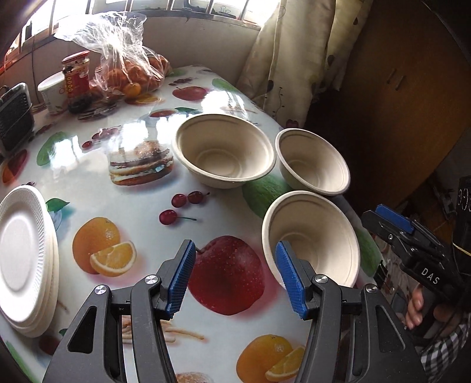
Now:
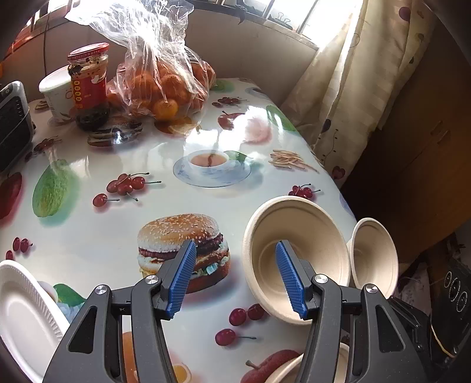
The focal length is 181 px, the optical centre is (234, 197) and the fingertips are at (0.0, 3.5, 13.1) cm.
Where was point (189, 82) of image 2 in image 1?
[147, 69]
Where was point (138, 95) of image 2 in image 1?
[112, 84]
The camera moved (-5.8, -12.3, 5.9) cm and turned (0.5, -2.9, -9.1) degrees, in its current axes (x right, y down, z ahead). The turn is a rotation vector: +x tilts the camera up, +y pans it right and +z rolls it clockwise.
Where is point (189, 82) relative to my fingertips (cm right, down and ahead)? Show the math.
In image 1: (147, 69)
Lens distortion: too large to triangulate
Depth ≈ 25.0 cm
Right of the camera ≈ -7.4 cm
Down from the camera ≈ -19.2 cm
Offset = (right, down, depth) - fingertips = (-7.4, -19.2, 25.0) - (0.0, 3.5, 13.1) = (-7.4, -22.7, 11.9) cm
Between the fingers? no
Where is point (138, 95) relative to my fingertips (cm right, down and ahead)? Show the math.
In image 1: (112, 84)
Lens distortion: too large to triangulate
Depth ≈ 22.3 cm
Right of the camera ≈ -15.1 cm
Down from the camera ≈ -16.1 cm
Offset = (right, down, depth) - fingertips = (-15.1, -16.1, 22.3) - (0.0, 3.5, 13.1) = (-15.1, -19.6, 9.2) cm
Between the fingers? no
